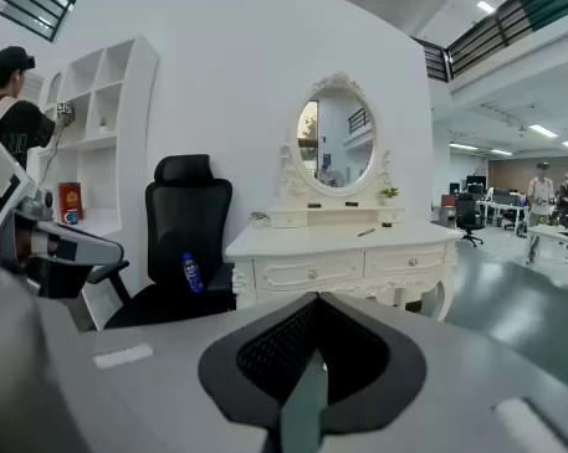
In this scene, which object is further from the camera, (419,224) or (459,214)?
(459,214)

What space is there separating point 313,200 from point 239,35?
3.780 ft

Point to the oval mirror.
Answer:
[334, 145]

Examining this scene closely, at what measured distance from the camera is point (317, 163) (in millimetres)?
987

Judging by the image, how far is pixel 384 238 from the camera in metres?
0.673

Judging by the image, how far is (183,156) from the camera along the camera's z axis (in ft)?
3.232

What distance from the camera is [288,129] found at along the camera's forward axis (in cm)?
90.9

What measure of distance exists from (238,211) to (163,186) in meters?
0.449

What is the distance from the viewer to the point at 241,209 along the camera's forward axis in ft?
3.575

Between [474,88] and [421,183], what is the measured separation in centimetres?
262.2

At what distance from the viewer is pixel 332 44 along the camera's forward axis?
80.8 centimetres

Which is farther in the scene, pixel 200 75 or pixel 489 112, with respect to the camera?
pixel 489 112

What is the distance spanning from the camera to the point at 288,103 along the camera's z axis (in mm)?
919

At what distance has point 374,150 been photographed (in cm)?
93.1

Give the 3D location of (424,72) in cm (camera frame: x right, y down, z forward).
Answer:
(93.2, -106.7, 80.5)

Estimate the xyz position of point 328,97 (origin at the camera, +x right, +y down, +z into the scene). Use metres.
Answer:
(0.229, -0.732, 0.893)

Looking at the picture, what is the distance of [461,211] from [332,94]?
439.5 centimetres

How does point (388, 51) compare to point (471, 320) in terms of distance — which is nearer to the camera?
point (388, 51)
